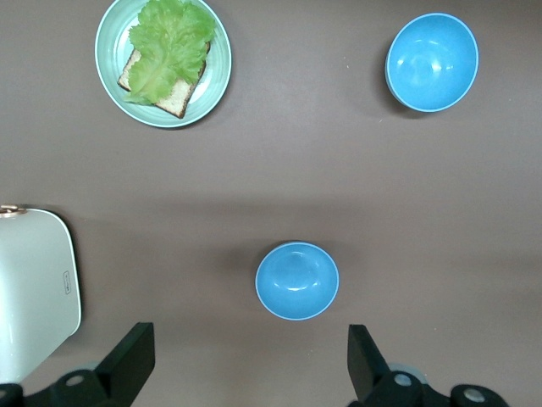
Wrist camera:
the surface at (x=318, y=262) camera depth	55.4 centimeters
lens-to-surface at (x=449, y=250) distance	57.7 centimeters
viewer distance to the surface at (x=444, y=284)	58.9 centimeters
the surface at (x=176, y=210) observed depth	55.0 centimeters
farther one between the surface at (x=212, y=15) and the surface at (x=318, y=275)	The surface at (x=318, y=275)
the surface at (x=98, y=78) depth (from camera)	50.6 centimeters
